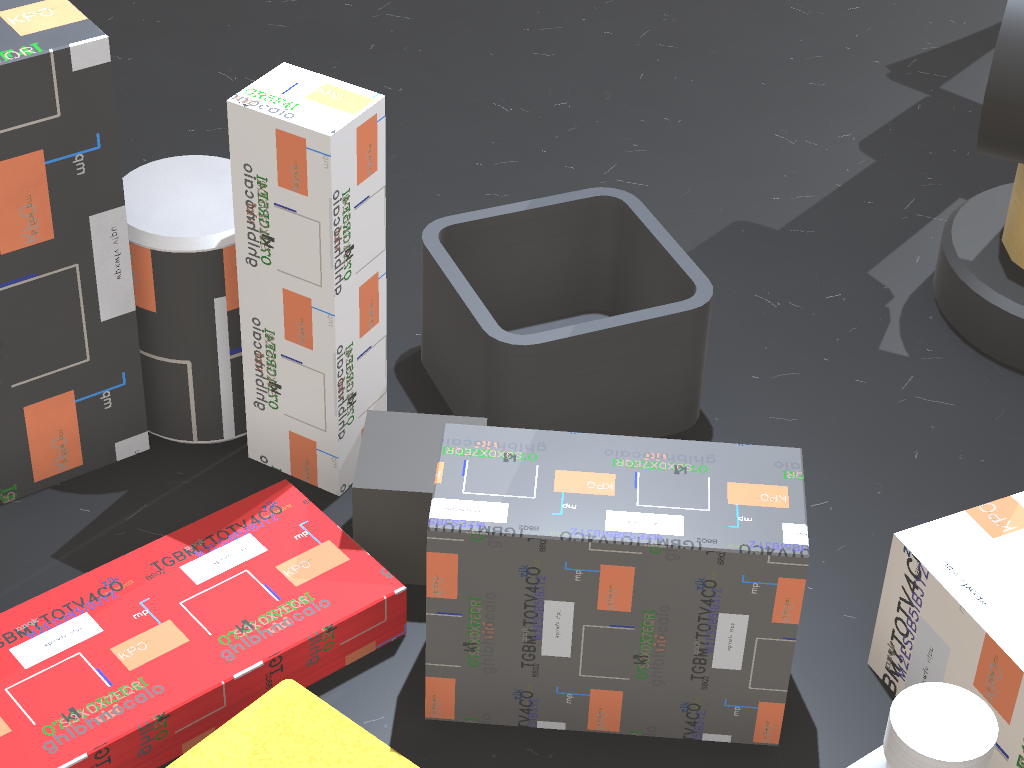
**does the box at (310,268) sit closer to the lens than the spot at (675,143) does**
Yes.

**distance camera the bin at (559,287)
Use m. Round it.**
0.96 metres.

**What distance is the spot at (559,20) from the camera at in m? Round it.**
1.22 metres.

**need distance the box at (310,268) to the bin at (559,287)
Use m. Round it.**
0.19 metres.

**depth from camera for the spot at (507,31)
Use m. Round it.**
1.21 metres.

